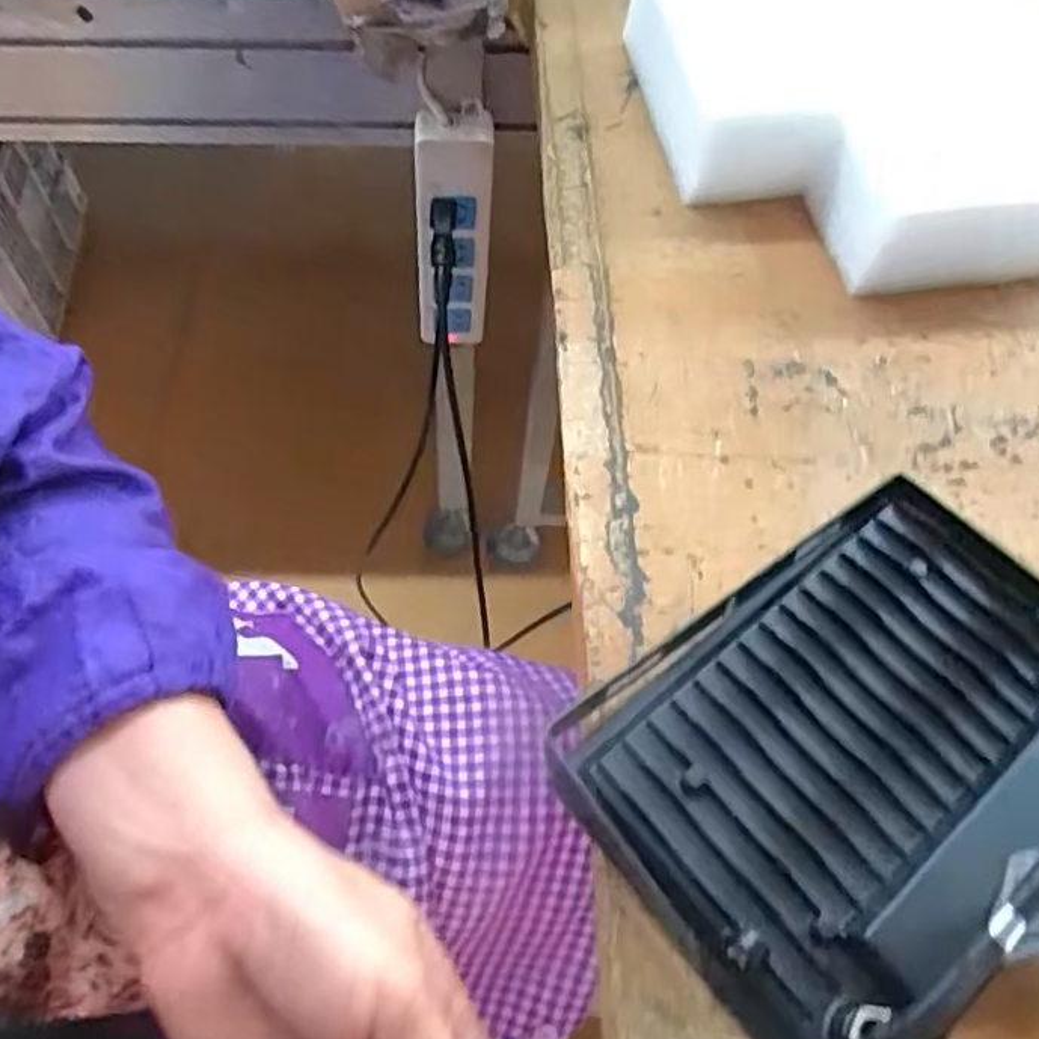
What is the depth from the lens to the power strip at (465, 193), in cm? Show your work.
Edge pixels: (457, 117), (456, 347)
Real size across the view ≈ 18.9 cm
Size in pixels = √((457 - 456)² + (347 - 117)²) = 230 px
Focal length ≈ 860 px
Depth = focal length · real size / size in pixels = 860 · 18.9 / 230 = 70.7 cm
